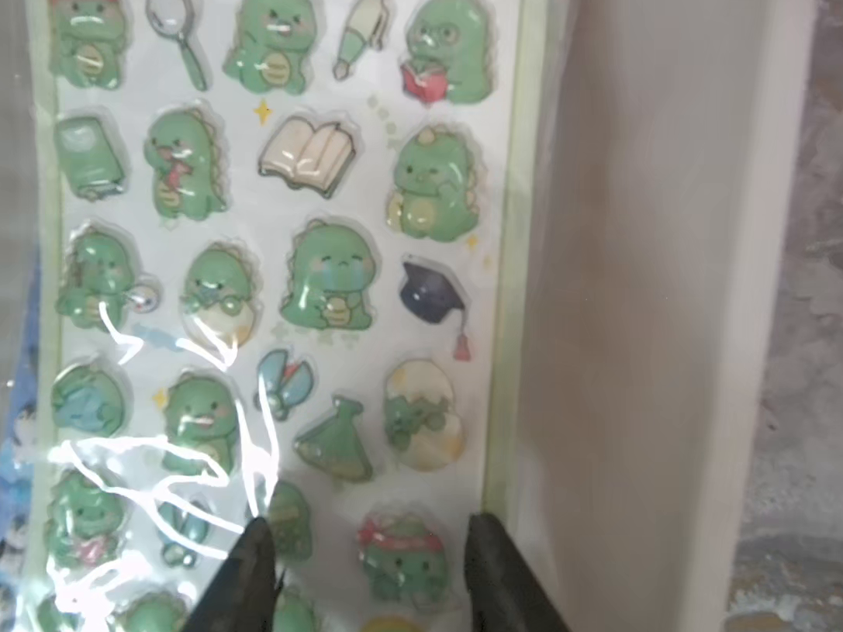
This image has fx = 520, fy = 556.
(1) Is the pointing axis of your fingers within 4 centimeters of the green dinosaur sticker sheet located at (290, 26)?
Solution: no
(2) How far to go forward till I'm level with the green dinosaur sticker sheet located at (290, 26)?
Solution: Looking down the gripper's axis, the fingertips are behind the green dinosaur sticker sheet located at (290, 26) by 3.5 centimeters.
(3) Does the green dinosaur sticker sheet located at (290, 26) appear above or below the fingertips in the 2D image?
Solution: In the 2D image, the green dinosaur sticker sheet located at (290, 26) is above the fingertips.
